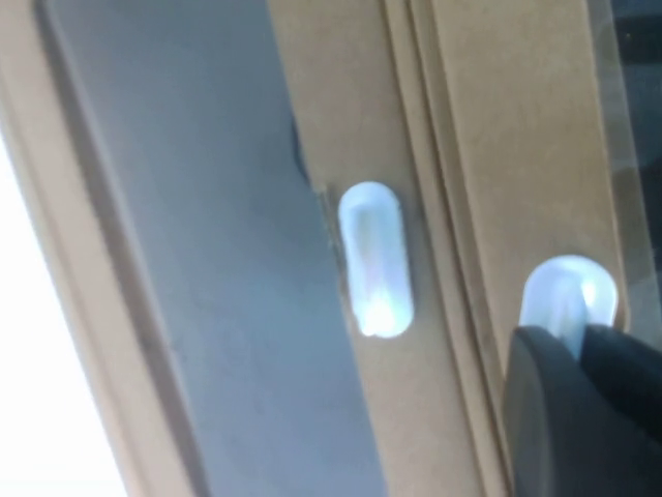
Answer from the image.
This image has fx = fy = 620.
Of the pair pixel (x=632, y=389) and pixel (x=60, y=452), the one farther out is pixel (x=60, y=452).
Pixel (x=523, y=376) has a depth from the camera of 10.8 centimeters.
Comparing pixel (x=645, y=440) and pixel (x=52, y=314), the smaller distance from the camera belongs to pixel (x=645, y=440).
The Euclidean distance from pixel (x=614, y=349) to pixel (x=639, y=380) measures 1.0 centimeters.
